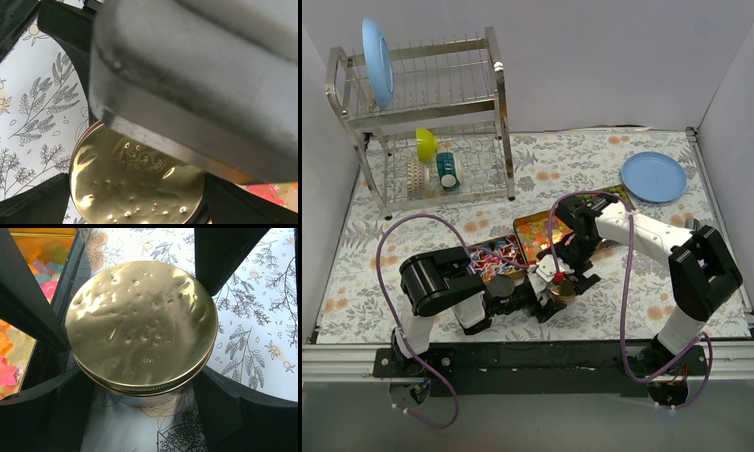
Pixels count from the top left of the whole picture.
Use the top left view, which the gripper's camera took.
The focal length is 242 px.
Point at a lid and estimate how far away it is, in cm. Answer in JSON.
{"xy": [133, 187], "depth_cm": 14.4}
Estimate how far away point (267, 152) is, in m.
0.03
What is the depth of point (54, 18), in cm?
8.0
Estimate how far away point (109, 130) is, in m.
0.14
